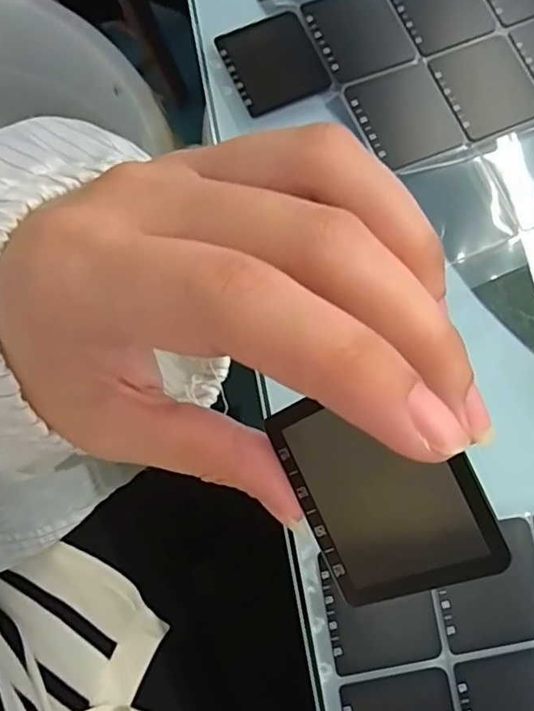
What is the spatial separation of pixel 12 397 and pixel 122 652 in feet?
0.830

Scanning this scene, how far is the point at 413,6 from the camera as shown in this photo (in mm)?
352

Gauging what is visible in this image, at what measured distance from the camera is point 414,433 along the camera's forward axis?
92mm

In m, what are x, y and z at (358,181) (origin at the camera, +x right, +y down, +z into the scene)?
(0.018, -0.033, 0.116)

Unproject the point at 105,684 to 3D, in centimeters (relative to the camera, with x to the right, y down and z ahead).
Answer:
(-9.0, 18.6, 32.1)

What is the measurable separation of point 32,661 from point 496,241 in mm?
342

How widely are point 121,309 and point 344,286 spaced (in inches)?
1.60

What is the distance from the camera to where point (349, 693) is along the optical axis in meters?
0.244

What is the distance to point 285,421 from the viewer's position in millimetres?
153

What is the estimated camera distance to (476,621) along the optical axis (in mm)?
249

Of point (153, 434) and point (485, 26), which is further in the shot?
point (485, 26)

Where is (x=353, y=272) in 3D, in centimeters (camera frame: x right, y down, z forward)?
(1.6, -1.5, 10.8)

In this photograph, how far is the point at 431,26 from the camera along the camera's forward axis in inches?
13.72

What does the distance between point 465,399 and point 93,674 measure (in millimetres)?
303

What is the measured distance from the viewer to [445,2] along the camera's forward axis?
1.150 feet

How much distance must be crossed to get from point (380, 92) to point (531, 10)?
10.8 centimetres

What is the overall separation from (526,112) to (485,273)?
10.1 cm

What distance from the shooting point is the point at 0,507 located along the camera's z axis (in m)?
0.354

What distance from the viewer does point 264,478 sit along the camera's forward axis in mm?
152
